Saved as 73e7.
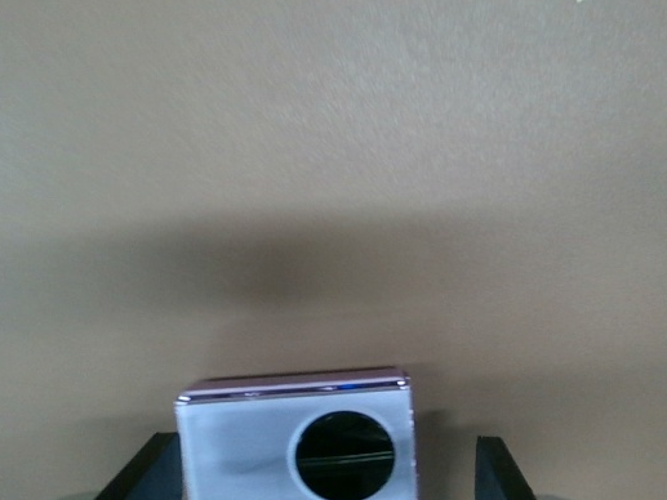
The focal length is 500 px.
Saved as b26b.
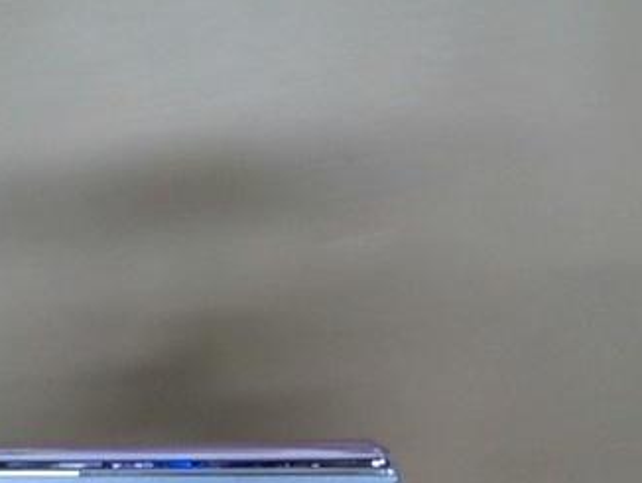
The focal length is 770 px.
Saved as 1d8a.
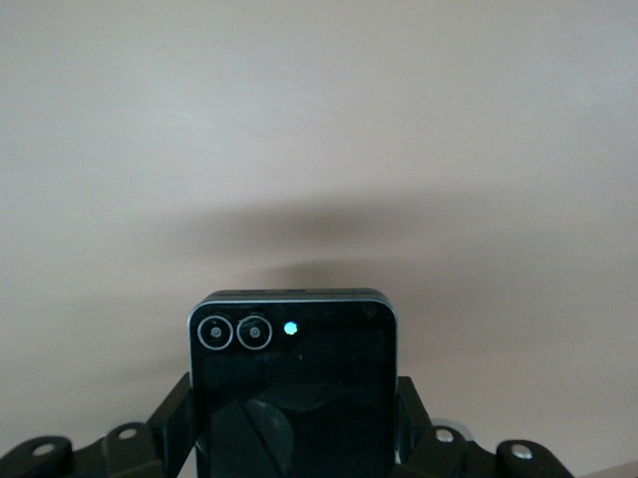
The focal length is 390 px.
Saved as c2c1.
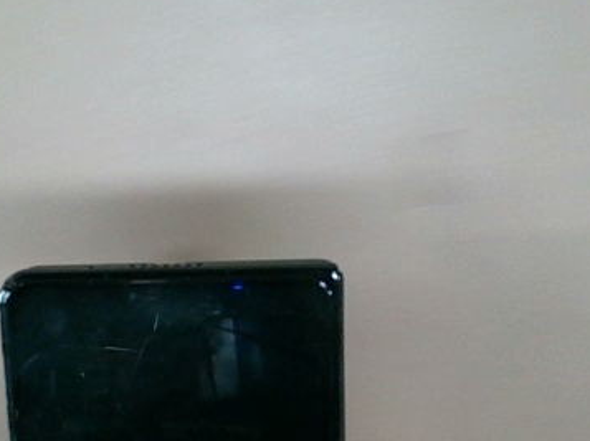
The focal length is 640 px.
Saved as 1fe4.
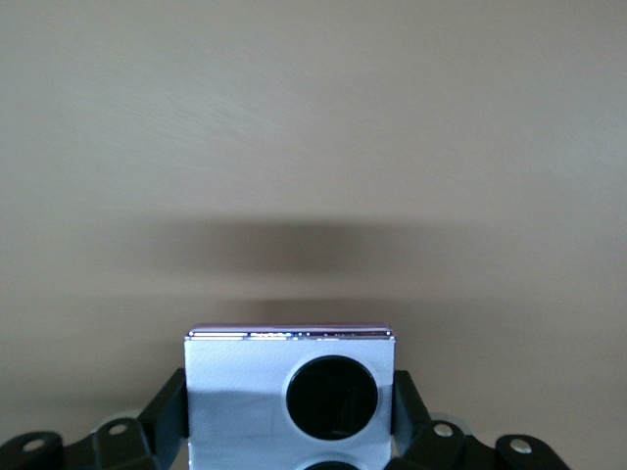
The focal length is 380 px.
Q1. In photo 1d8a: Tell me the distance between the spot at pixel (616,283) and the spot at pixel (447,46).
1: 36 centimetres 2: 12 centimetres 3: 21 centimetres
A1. 3

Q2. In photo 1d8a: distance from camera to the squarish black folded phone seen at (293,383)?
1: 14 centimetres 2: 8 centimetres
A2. 1

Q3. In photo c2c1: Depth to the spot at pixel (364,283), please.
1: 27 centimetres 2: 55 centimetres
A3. 1

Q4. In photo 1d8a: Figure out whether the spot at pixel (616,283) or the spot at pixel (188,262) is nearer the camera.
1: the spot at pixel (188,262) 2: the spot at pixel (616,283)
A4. 1

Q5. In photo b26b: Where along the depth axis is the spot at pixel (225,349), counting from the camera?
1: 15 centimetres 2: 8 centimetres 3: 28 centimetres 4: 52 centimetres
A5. 3

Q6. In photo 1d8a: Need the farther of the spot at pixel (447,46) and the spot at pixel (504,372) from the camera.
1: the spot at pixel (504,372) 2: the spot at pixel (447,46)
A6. 1

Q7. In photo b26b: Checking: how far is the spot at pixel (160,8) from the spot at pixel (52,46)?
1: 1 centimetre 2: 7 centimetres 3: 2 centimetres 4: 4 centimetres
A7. 4

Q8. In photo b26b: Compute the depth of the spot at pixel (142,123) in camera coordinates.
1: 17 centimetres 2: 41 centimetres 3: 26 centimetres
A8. 3

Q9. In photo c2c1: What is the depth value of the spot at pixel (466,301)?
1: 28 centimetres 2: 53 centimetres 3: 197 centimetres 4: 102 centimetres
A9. 1

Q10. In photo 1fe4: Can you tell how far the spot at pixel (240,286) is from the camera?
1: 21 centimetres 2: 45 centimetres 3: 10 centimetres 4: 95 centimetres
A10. 1

